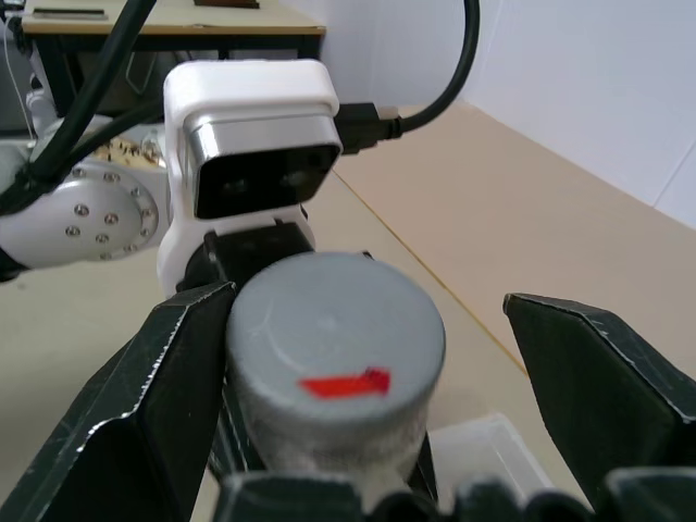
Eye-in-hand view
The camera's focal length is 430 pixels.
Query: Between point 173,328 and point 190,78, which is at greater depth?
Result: point 190,78
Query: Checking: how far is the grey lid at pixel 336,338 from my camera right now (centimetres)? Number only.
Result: 8.4
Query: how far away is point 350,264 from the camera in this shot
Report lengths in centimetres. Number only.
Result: 10.3
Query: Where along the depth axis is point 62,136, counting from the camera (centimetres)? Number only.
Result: 12.6
